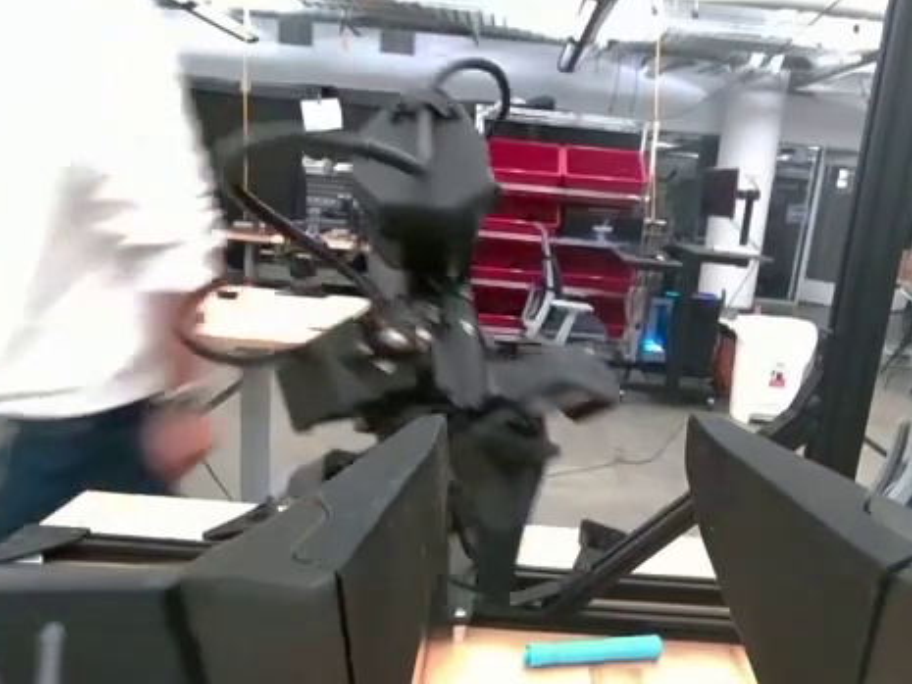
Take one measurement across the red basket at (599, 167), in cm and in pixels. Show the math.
Physical size ≈ 61.1 cm
Edges: (563, 166), (647, 173)
Size in pixels = √((647 − 563)² + (173 − 166)²) = 84 px
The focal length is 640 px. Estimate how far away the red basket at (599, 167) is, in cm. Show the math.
Depth = focal length × physical size / size in pixels = 640 × 61.1 / 84 = 465.5 cm
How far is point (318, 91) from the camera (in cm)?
471.1
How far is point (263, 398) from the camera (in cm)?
221.6
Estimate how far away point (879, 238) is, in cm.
50.0
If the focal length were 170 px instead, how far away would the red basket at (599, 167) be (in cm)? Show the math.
Depth = focal length × physical size / size in pixels = 170 × 61.1 / 84 = 123.7 cm
